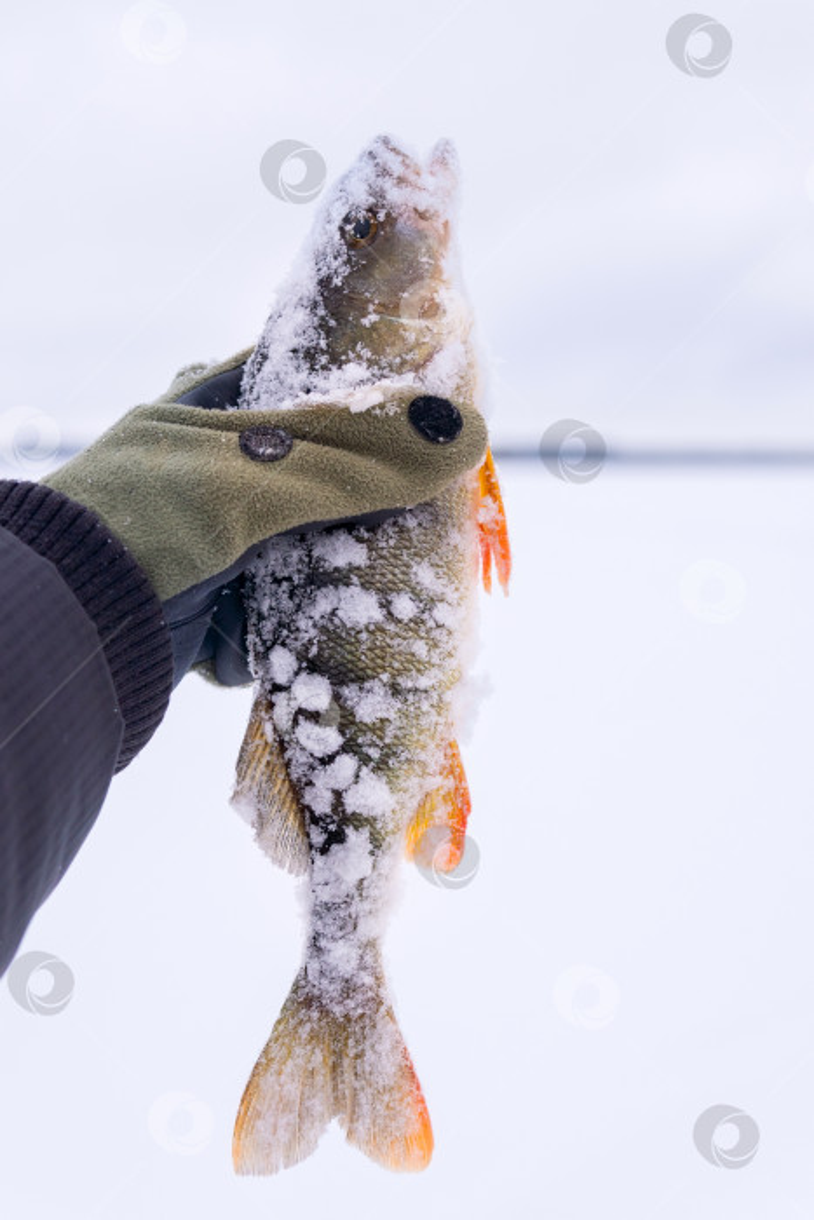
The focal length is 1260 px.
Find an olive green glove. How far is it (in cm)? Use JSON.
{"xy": [255, 481], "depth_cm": 37.8}
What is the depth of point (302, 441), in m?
0.396
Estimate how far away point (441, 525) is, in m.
0.425
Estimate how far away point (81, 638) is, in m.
0.334
